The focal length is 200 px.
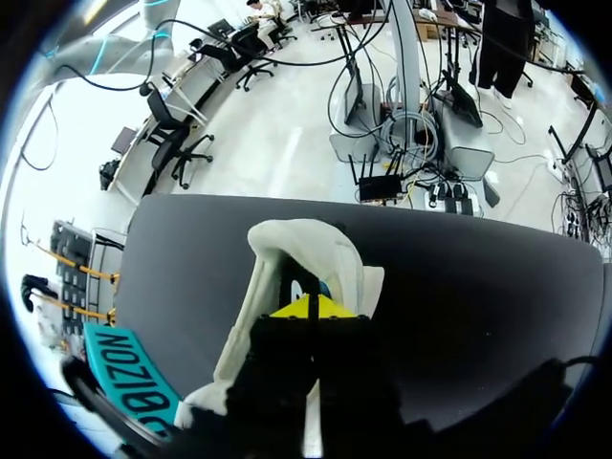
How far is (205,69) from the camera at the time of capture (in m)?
2.33

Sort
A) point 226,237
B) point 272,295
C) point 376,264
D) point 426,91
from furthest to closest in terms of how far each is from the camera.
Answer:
1. point 426,91
2. point 226,237
3. point 376,264
4. point 272,295

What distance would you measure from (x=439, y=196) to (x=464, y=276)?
2.469 ft

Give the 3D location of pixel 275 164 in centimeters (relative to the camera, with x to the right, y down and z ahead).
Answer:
(-24.6, -43.1, 138.8)

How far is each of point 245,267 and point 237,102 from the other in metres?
2.64

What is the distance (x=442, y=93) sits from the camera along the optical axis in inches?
26.52

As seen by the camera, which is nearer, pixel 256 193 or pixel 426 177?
pixel 426 177

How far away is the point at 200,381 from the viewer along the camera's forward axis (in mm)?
207

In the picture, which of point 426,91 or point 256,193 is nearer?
point 426,91

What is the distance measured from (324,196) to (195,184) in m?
1.42

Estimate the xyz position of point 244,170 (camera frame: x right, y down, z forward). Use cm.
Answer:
(-52.7, -43.6, 151.4)

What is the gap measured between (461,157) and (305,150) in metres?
0.99

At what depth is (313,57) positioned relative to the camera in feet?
6.53

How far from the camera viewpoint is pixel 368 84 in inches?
35.46

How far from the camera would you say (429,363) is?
0.13m

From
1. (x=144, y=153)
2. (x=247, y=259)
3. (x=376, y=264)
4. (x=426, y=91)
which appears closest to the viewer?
(x=376, y=264)

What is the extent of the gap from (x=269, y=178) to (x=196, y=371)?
4.199ft

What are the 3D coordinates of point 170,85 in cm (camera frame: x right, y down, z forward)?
(-178.3, -178.3, 162.8)

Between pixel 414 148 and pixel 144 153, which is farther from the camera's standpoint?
pixel 144 153

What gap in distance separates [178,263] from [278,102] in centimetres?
193.5

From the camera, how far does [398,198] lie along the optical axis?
850 mm

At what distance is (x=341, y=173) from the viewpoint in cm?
102.6

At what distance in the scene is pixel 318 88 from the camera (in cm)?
160.1
